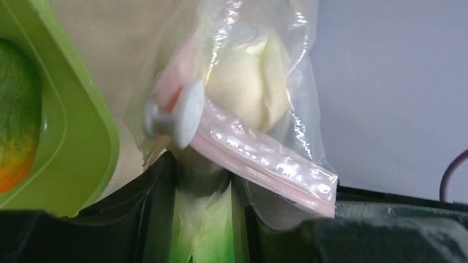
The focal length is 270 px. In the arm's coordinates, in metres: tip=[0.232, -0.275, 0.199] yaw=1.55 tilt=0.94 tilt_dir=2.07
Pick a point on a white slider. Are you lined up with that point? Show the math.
White slider: at (186, 113)
Going straight down, the gripper lands at: (101, 105)
Gap right in the picture ≈ -0.025 m (as if seen from straight overhead; perspective puts the point's pixel right of the landing spot)
Gap up in the picture ≈ 0.039 m (as if seen from straight overhead; perspective puts the point's pixel below the landing spot)
Picture right, in the arm's axes = (cos(yaw), sin(yaw)) = (cos(1.55), sin(1.55)) = (0.021, 1.000)
Picture up, in the arm's axes = (-sin(yaw), cos(yaw)) = (-1.000, 0.021)
Move = gap right × picture right + gap up × picture up = -0.025 × (0.021, 1.000) + 0.039 × (-1.000, 0.021) = (-0.040, -0.024) m
New position = tip + move = (0.232, -0.275) + (-0.040, -0.024) = (0.192, -0.299) m
Length of the move = √((-0.040)² + (-0.024)²) = 0.047 m
Lined up (within 0.02 m)? 0.047 ≥ 0.02, so no
